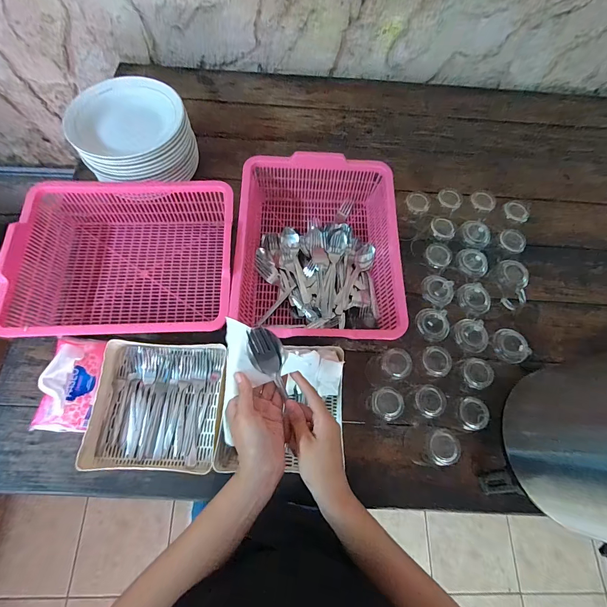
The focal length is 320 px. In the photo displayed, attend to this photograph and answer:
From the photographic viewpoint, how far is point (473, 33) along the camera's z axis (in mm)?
823

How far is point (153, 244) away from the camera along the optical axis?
707 mm

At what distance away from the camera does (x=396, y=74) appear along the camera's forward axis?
3.106 ft

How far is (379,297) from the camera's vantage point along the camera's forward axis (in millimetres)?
656

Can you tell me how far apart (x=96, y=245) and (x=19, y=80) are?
0.816m

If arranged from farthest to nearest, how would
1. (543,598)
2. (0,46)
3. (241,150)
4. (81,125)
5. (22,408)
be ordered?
(543,598) > (0,46) > (241,150) > (81,125) > (22,408)

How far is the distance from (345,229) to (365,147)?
0.320 metres

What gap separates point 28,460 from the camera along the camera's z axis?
1.842 feet

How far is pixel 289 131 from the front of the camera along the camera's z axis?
849mm

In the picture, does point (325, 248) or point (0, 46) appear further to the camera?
point (0, 46)

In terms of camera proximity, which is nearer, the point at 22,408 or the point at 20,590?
the point at 22,408

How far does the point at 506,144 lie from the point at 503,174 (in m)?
0.092

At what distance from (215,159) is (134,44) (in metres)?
0.472

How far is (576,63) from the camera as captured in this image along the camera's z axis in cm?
87.7

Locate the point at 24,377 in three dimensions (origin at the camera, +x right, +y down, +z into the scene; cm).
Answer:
(-52.7, 14.0, 61.3)

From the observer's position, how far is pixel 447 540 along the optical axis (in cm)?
112.9

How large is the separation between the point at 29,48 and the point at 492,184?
1350 mm

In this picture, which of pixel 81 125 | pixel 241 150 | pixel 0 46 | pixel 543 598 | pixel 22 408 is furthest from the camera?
pixel 543 598

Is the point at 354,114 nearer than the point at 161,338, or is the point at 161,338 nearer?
the point at 161,338

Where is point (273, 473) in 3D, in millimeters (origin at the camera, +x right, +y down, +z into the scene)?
(-30, 171, 327)

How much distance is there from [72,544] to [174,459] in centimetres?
90.8

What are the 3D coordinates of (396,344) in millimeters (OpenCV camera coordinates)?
(190, 83, 660)

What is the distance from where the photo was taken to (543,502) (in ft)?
1.524
